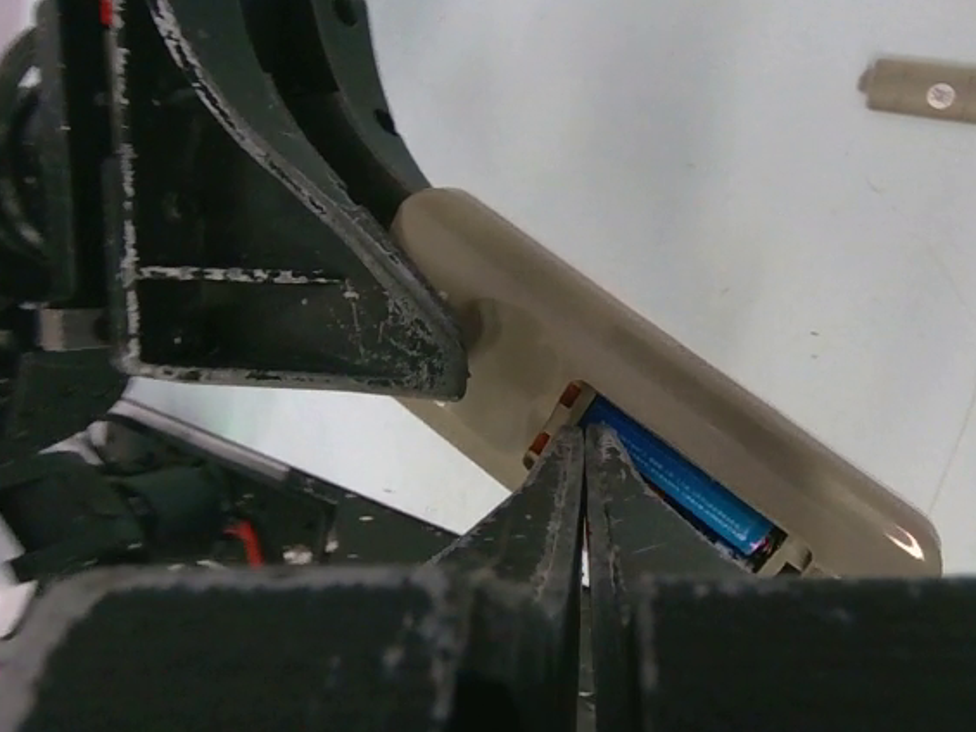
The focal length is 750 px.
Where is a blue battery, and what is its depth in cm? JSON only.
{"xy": [741, 529], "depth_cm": 13.7}
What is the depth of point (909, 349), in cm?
35.2
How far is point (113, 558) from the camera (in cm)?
40.0
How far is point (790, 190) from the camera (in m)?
0.365
